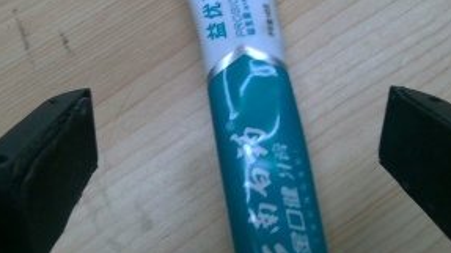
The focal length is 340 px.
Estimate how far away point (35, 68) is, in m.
0.180
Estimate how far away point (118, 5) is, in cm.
18.1
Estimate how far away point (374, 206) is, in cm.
13.0
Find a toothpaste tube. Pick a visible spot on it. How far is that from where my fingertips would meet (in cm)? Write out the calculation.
Where the fingertips would meet: pixel (232, 107), depth ≈ 11.4 cm
Toothpaste tube: pixel (261, 145), depth ≈ 12.3 cm
Forward = object depth - fingertip depth = 12.3 - 11.4 = 0.9 cm
Right of the fingertips ≈ 1.2 cm
Down from the fingertips ≈ 1.4 cm
Distance = √(forward² + right² + down²) = √(0.9² + 1.2² + 1.4²) = 2.1 cm
